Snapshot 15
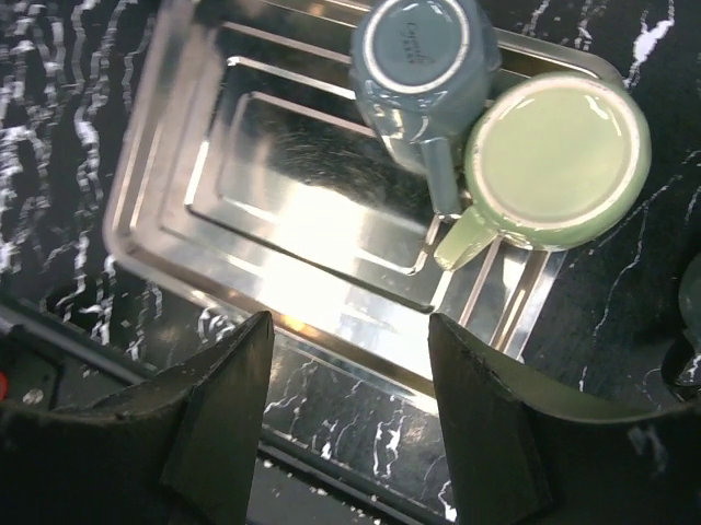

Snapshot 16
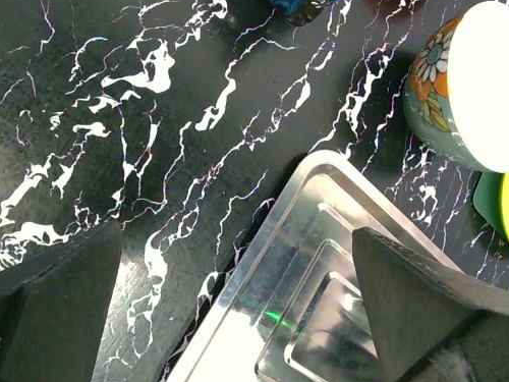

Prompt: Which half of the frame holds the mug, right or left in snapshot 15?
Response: right

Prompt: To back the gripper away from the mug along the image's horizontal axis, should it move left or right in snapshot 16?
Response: left

